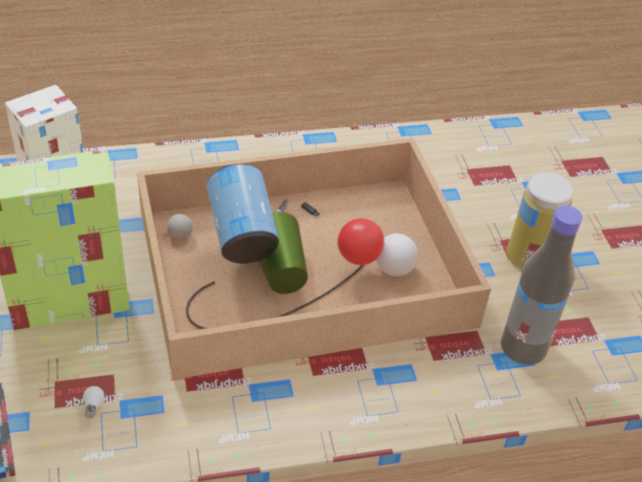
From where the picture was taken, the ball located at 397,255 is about 1.25 m away.
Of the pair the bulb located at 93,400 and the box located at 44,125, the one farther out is the box.
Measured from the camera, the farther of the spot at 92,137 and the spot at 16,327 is the spot at 92,137.
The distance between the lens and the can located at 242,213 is 1.17 m.
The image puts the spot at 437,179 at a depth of 1.44 m.
